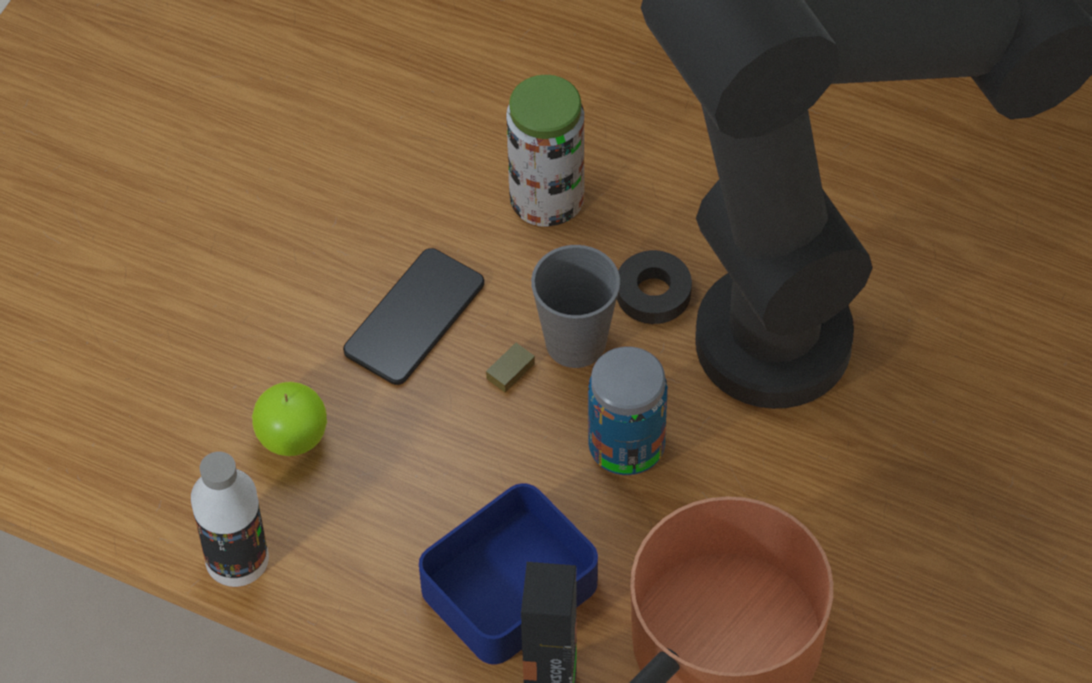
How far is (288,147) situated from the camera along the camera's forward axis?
9.023 ft

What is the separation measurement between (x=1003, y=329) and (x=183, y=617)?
1.128 m

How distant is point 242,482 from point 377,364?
0.829 ft

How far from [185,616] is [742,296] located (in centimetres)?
104.8

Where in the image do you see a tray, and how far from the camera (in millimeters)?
[494,566], 2494 millimeters

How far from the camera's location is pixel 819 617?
8.025 ft

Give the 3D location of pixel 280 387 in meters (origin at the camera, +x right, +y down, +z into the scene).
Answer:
(-0.237, 0.041, 2.533)

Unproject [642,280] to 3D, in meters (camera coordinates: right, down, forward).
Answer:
(0.091, -0.057, 2.659)

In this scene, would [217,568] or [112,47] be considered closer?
[217,568]

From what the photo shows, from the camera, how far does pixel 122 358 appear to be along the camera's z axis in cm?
262.0

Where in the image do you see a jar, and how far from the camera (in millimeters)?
[627,411], 2453 millimeters

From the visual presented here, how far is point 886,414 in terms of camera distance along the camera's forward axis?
8.459 ft

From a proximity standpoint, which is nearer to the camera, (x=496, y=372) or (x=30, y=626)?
(x=496, y=372)

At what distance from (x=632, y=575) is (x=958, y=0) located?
0.547m

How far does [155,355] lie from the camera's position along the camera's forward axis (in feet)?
8.600

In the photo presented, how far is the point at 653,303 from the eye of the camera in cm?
262.4

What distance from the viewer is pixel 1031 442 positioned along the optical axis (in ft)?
8.400

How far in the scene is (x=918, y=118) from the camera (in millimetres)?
2761

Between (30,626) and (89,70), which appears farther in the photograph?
(30,626)
